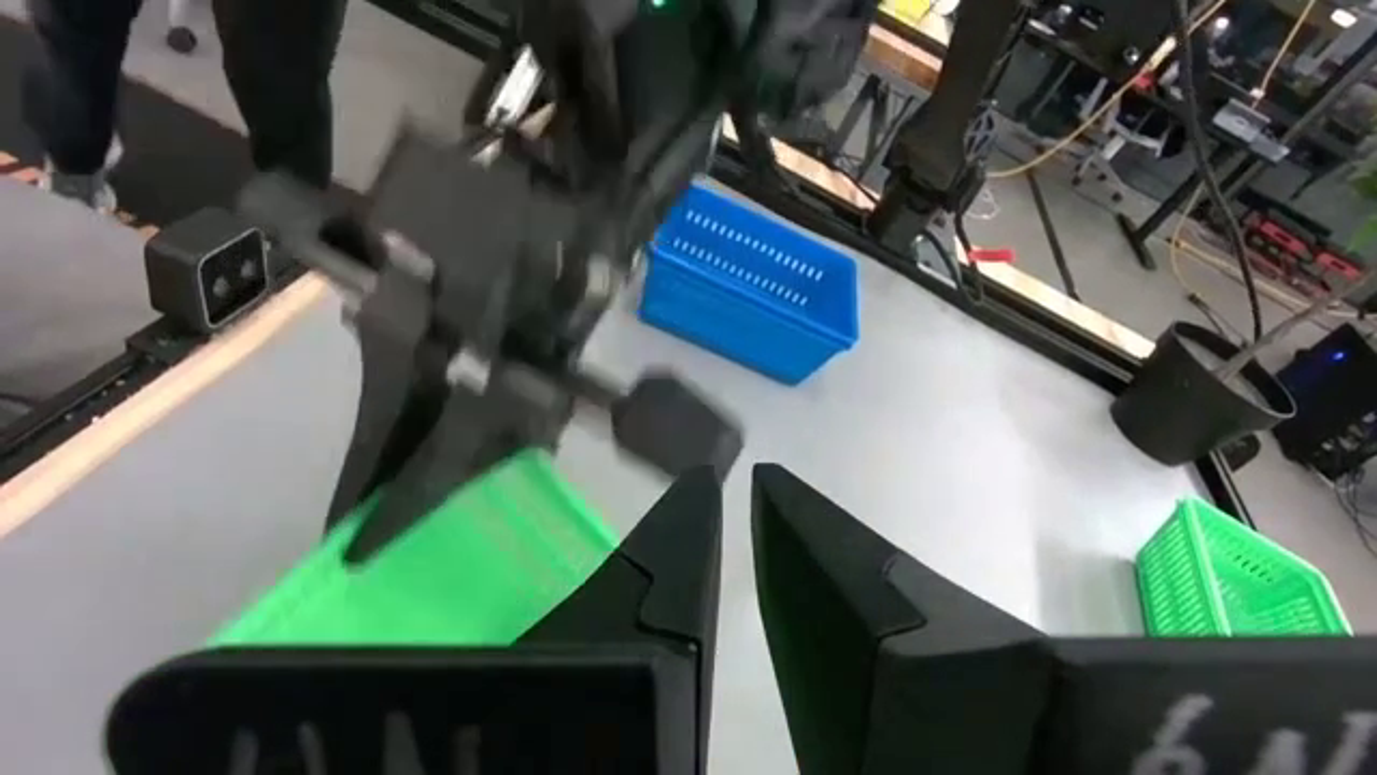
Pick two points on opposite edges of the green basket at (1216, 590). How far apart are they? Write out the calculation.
Actual span ≈ 11.7 cm
Edges: (1139, 569), (1313, 566)
Span in the image = sqrt((1313 - 1139)^2 + (569 - 566)^2) = 174 px
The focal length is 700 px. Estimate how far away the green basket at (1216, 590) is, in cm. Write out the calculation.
Distance from the camera = focal length * actual span / span in the image = 700 * 11.7 / 174 = 47.1 cm
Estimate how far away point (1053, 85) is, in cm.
397.0
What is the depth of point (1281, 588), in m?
0.498
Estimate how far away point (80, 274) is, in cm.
36.6
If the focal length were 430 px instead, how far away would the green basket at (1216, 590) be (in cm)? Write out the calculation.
Distance from the camera = focal length * actual span / span in the image = 430 * 11.7 / 174 = 28.9 cm
